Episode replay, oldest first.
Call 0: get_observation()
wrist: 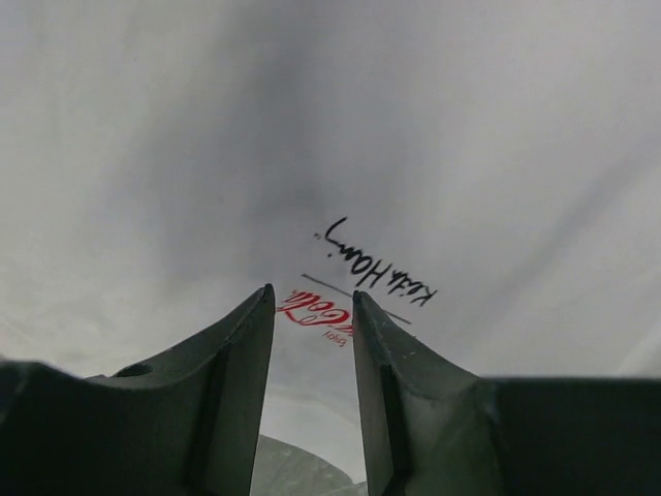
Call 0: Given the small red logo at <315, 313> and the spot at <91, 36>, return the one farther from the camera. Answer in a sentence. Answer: I think the small red logo at <315, 313>.
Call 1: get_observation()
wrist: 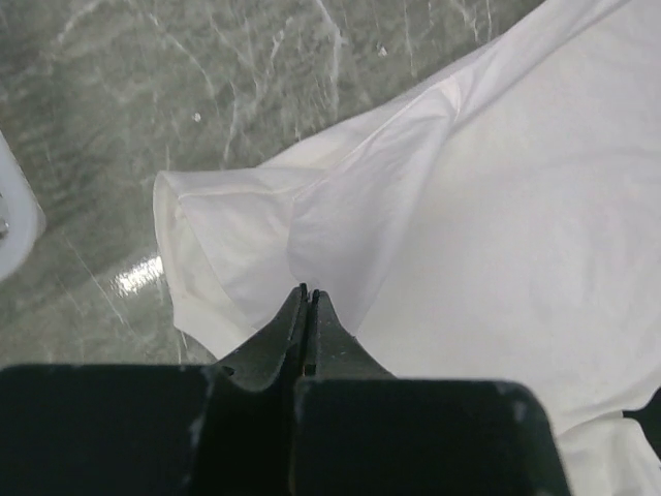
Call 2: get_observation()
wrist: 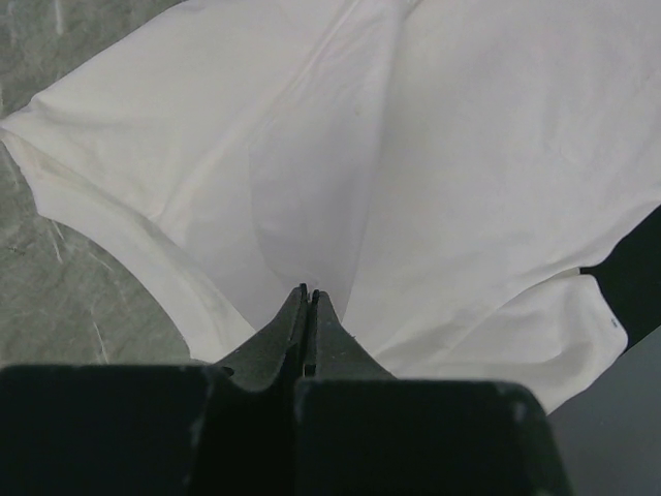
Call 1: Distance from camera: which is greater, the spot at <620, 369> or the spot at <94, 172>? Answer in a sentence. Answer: The spot at <620, 369> is the more distant one.
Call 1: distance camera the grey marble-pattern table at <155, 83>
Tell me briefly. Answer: Maybe 0.335m.
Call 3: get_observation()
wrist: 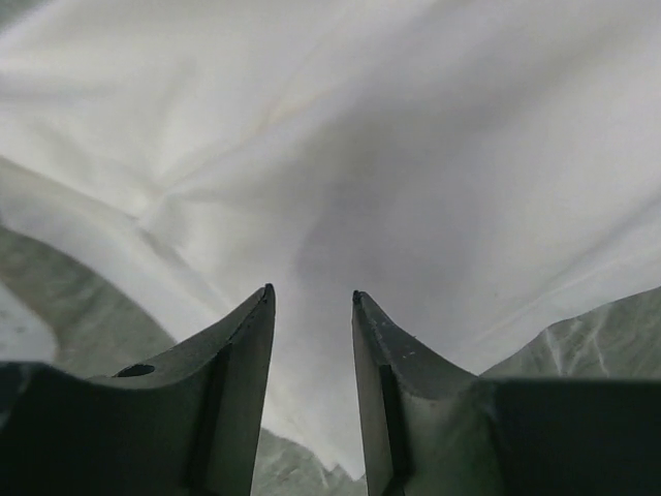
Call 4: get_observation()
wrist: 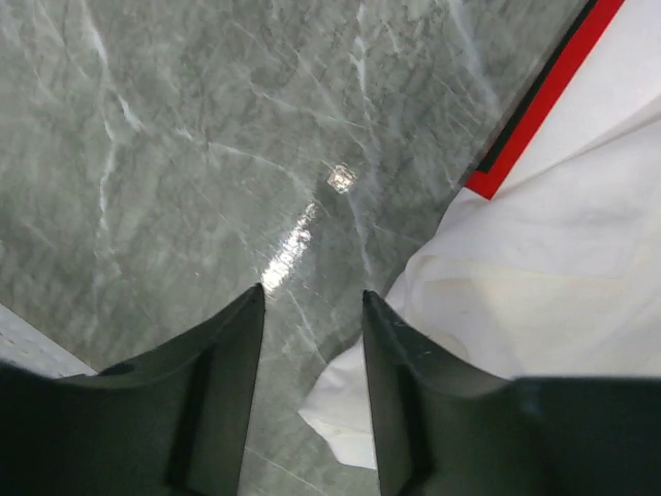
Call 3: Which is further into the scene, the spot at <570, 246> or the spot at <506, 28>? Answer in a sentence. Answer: The spot at <570, 246> is more distant.
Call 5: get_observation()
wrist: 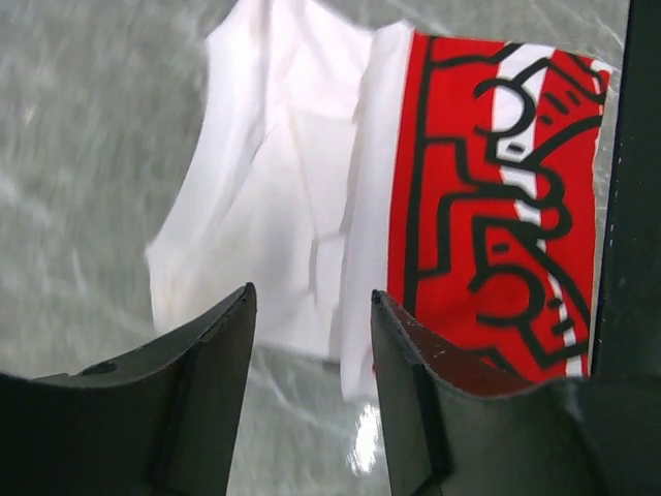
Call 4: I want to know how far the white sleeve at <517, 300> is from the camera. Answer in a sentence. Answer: It's roughly 0.209m from the lens.
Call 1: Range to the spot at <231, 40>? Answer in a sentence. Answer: That's 0.346m.
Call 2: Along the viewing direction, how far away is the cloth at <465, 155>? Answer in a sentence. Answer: It's 0.328m away.
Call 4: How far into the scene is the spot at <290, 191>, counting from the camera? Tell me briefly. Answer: Maybe 0.226m.
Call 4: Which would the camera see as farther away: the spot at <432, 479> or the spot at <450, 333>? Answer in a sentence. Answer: I think the spot at <450, 333>.
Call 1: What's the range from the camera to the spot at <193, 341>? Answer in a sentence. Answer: It's roughly 0.339m from the lens.
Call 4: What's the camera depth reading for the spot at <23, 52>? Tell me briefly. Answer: Looks like 0.224m.
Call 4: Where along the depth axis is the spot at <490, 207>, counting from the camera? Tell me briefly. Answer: Estimated at 0.203m.
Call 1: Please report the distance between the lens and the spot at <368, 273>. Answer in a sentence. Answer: It's roughly 0.348m from the lens.
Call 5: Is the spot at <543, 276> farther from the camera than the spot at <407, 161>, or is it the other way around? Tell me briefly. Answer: The spot at <407, 161>, by depth.
